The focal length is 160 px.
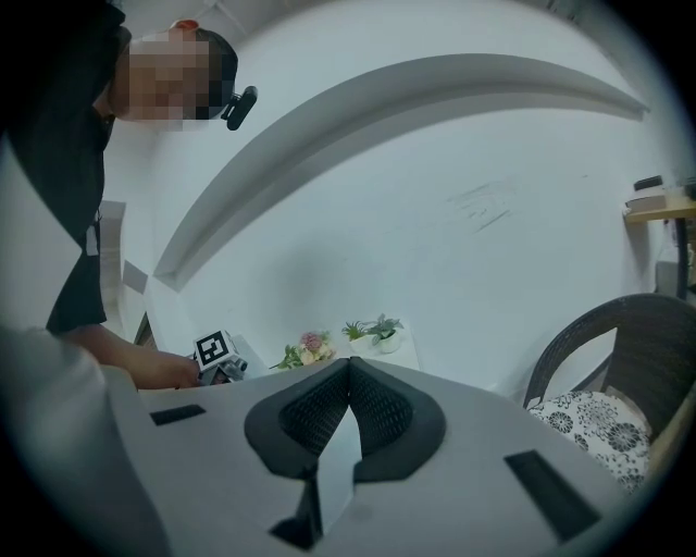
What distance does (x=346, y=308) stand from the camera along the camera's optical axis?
20.81 inches

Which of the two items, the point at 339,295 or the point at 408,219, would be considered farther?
the point at 339,295

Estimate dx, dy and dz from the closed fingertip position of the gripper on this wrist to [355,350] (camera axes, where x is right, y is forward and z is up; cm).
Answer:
(2.3, 34.1, -15.5)

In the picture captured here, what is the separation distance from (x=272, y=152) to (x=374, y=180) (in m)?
0.380

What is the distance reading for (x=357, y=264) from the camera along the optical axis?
50.6cm

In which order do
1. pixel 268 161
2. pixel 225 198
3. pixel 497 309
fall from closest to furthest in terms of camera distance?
pixel 497 309
pixel 268 161
pixel 225 198

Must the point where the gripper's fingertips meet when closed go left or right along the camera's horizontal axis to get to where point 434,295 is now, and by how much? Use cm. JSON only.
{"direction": "right", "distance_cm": 25.9}

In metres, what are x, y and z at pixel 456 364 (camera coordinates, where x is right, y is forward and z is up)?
(0.353, 0.453, -0.288)

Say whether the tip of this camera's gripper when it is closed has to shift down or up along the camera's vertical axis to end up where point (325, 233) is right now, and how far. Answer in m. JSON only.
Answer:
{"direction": "up", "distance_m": 0.199}

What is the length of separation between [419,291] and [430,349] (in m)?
0.197

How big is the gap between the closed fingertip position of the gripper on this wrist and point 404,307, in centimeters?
41.5

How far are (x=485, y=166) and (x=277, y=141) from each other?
2.241 feet

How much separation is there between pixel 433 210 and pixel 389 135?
295mm

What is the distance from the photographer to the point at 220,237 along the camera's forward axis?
660 mm

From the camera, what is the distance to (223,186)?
50.1 centimetres

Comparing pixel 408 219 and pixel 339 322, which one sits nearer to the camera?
pixel 408 219

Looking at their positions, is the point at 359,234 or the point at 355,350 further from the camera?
the point at 359,234

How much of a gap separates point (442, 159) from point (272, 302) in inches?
30.51

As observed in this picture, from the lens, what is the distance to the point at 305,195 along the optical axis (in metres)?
0.528

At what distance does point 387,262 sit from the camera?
48.2cm

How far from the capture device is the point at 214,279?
0.695m

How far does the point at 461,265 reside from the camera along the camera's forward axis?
42.9cm

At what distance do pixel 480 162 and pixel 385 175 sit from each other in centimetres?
31.5

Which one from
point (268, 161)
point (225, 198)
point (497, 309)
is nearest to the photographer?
point (497, 309)

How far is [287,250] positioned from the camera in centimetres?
56.5

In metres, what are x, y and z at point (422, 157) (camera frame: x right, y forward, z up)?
(0.227, 0.421, 0.376)

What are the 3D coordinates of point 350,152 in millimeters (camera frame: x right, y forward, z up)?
(4, 474, 420)
